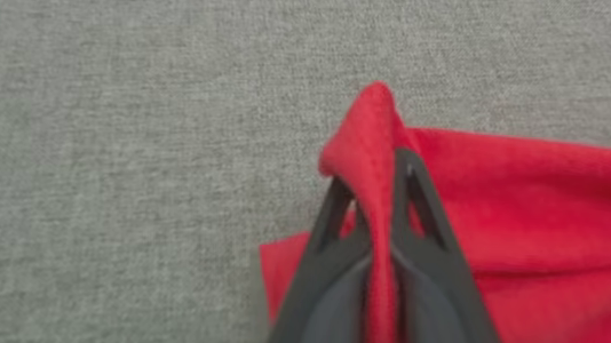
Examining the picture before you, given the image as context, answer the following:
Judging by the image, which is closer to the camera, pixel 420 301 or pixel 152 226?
pixel 420 301

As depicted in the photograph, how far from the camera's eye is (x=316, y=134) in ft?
0.509

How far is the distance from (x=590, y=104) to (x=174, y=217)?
0.122 m

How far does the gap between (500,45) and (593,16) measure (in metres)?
0.040

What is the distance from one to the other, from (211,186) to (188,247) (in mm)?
17

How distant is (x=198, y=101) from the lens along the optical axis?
16.3 centimetres

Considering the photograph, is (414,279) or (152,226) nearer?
(414,279)

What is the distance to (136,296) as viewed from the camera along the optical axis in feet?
0.437

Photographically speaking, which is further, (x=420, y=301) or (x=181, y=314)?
(x=181, y=314)

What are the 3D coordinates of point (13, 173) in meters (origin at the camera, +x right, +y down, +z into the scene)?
(-0.072, 0.000, 0.153)

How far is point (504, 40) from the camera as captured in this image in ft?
0.574

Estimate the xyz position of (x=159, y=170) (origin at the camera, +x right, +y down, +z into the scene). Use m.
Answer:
(-0.037, 0.000, 0.151)

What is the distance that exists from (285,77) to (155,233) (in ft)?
0.189

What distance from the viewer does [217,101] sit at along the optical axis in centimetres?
16.3

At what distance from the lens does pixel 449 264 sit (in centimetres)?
7.6

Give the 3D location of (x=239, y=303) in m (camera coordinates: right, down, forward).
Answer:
(-0.014, 0.029, 0.131)

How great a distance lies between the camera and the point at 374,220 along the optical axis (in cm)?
8.4

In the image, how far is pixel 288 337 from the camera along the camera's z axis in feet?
0.227

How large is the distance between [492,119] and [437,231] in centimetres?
8.4

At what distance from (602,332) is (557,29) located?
0.105m

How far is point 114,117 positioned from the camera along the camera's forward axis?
162 mm
